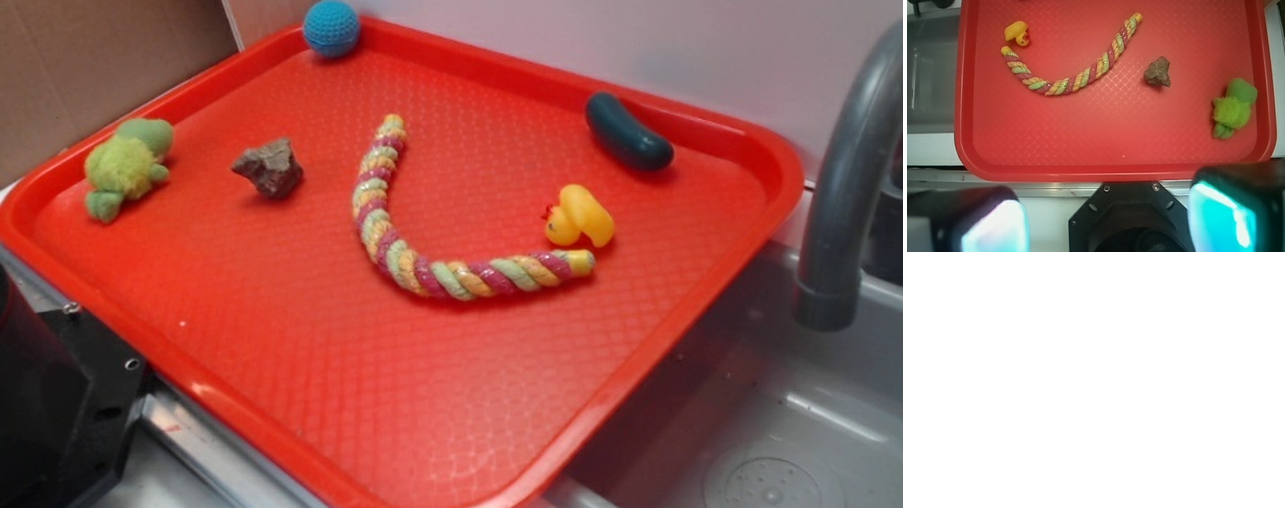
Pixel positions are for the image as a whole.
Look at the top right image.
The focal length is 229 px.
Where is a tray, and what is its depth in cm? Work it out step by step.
Position in the image: (1106, 152)
Opposite edges: (958, 67), (1270, 67)
Apparent size = 1270 − 958 = 312 px
Real size ≈ 39.3 cm
Depth = focal length × real size / apparent size = 229 × 39.3 / 312 = 28.8 cm
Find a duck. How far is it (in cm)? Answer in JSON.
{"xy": [1017, 33], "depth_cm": 27.6}
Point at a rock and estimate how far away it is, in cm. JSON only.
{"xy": [1159, 71], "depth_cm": 26.9}
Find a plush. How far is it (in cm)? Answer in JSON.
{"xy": [1232, 108], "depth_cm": 26.5}
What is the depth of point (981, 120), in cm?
28.0
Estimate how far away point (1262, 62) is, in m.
0.282
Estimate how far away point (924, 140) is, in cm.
28.8
